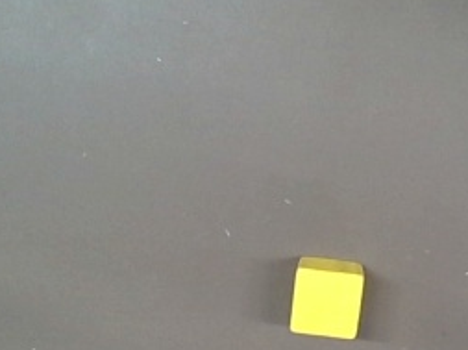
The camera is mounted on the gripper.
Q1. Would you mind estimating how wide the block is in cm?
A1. Around 5.4 cm

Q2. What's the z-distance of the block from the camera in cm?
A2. Around 52.6 cm

